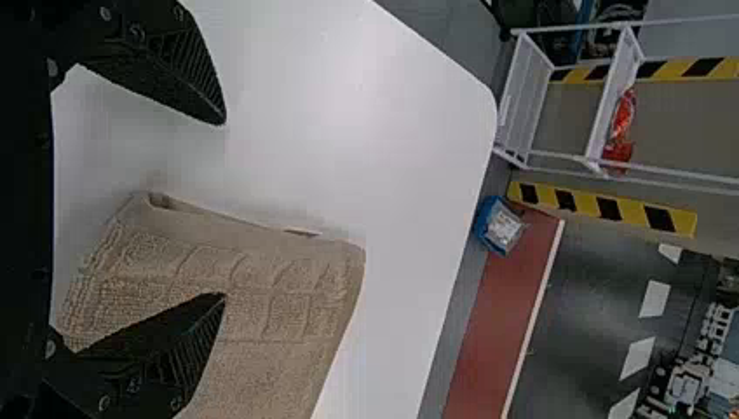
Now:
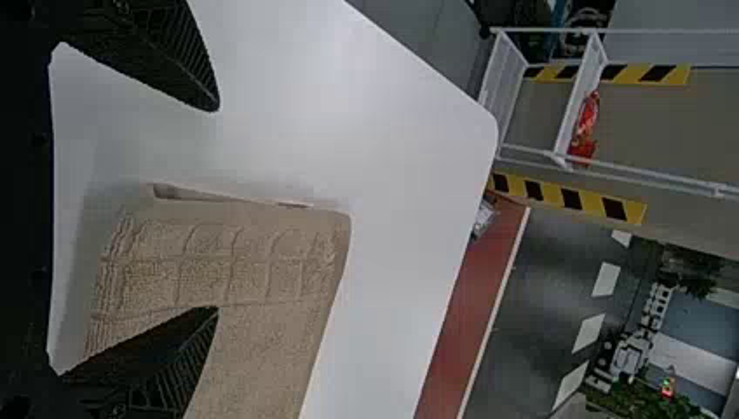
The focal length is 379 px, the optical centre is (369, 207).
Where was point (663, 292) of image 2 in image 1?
[722, 313]
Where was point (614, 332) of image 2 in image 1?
[667, 357]
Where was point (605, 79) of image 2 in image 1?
[642, 77]
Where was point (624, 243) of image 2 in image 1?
[674, 259]
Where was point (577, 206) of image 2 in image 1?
[616, 217]
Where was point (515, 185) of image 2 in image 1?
[544, 196]
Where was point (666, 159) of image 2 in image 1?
[719, 161]
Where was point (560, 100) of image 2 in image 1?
[591, 102]
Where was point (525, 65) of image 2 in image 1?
[551, 68]
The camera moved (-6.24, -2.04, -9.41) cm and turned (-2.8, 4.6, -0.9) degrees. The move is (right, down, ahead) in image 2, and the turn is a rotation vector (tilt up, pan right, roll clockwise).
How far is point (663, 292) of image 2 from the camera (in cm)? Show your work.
In image 1: (722, 313)
Lens distortion: small
Corrected for the turn = (722, 313) rotated by (2.8, -4.6, 0.9) degrees = (664, 292)
Parallax in x = 664 − 663 = 1 px, too small to triangulate
Estimated depth ≈ 1136.9 cm
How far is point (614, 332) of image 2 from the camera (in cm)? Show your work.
In image 1: (667, 357)
Lens distortion: small
Corrected for the turn = (667, 357) rotated by (2.8, -4.6, 0.9) degrees = (614, 332)
Parallax in x = 614 − 614 = 0 px, too small to triangulate
Estimated depth ≈ 819.4 cm
